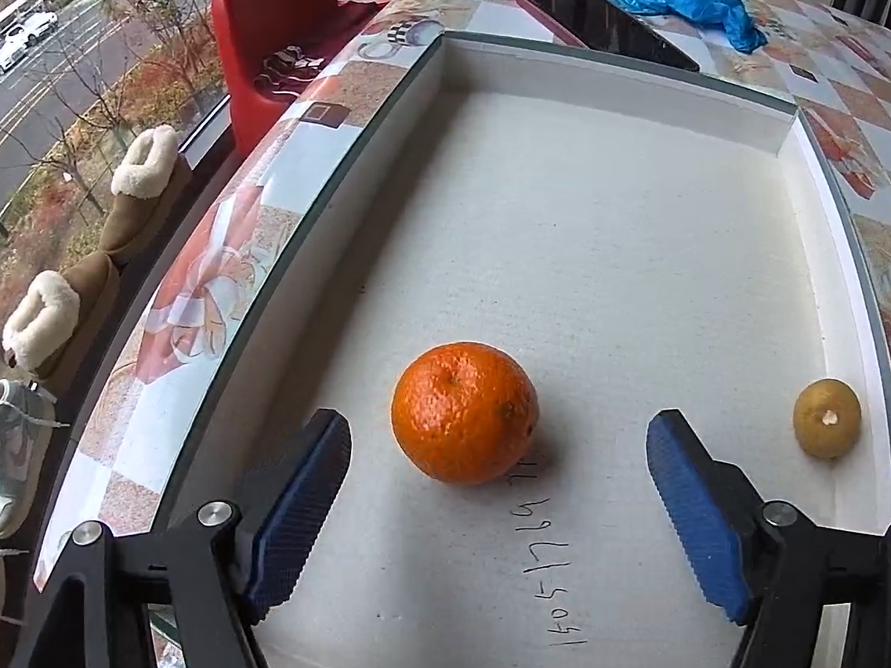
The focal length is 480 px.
Adding atmospheric haze in post, where far objects fade toward gray, which of the phone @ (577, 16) or the orange @ (464, 415) would fade more toward gray? Answer: the phone
For an observer way out past the orange @ (464, 415) and the phone, facing the camera, which would be the foreground object, the phone or the orange @ (464, 415)? Answer: the phone
